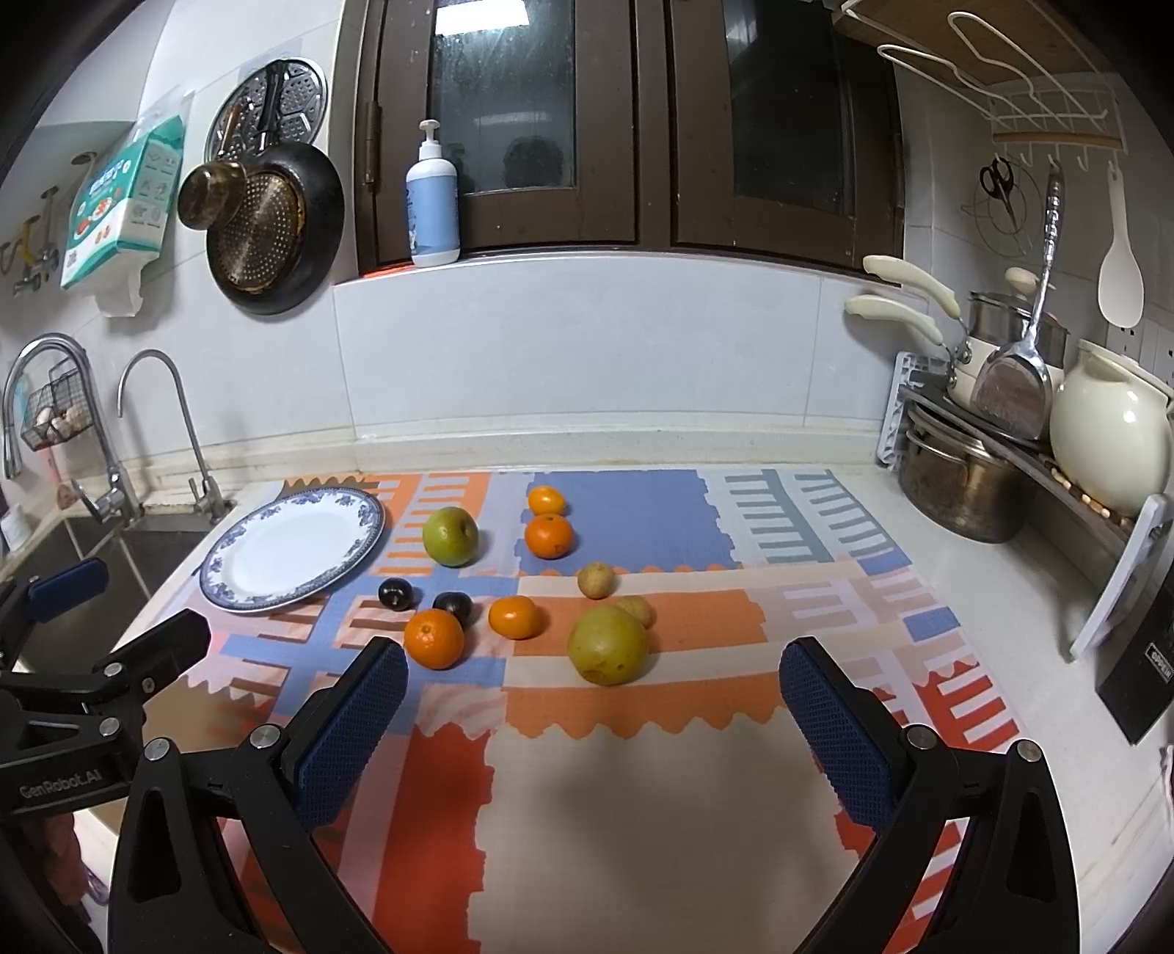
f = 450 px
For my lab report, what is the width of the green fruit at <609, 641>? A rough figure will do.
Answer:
5 centimetres
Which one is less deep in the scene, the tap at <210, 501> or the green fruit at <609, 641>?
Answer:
the green fruit
